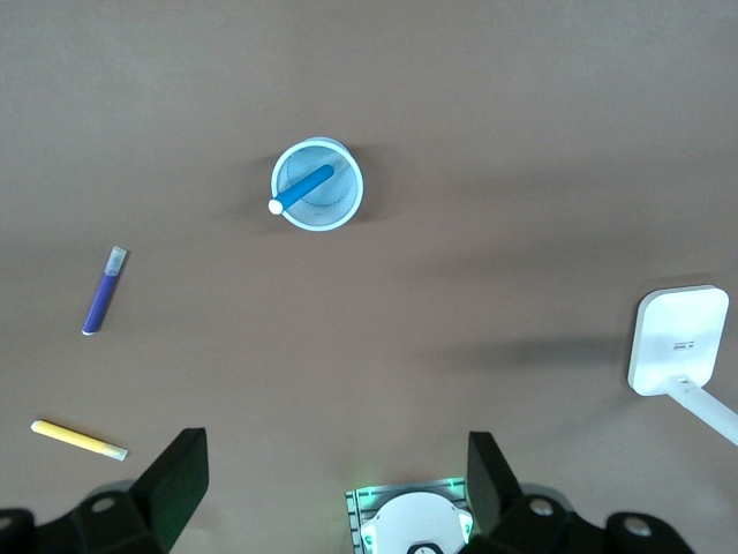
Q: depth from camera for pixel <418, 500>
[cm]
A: 70 cm
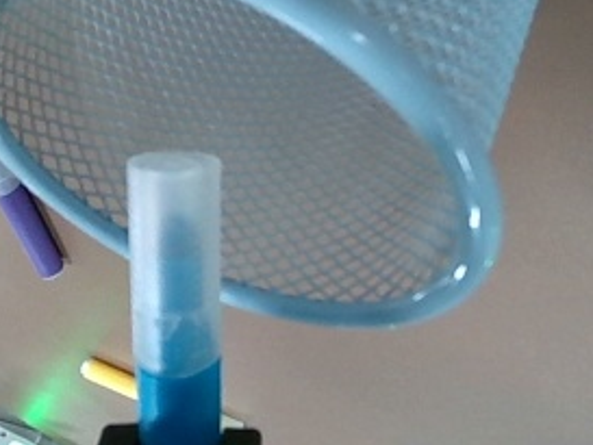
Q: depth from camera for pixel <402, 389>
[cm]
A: 44 cm
